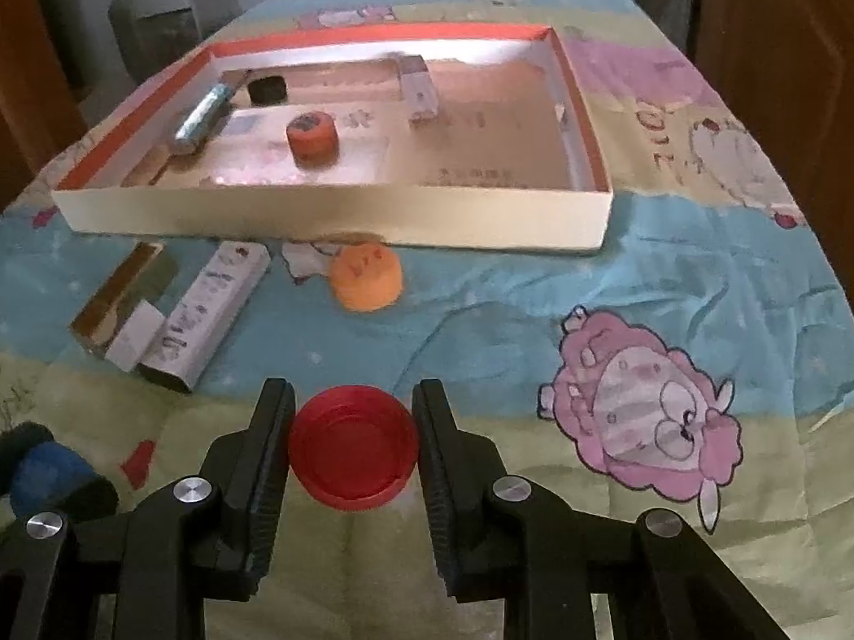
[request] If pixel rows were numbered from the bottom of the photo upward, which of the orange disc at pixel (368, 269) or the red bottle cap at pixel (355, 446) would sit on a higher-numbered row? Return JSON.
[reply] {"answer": "the orange disc"}
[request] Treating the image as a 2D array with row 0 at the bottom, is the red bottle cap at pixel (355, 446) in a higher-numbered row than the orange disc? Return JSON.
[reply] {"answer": "no"}
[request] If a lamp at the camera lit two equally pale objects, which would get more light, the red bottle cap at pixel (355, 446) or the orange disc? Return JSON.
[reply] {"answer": "the red bottle cap"}
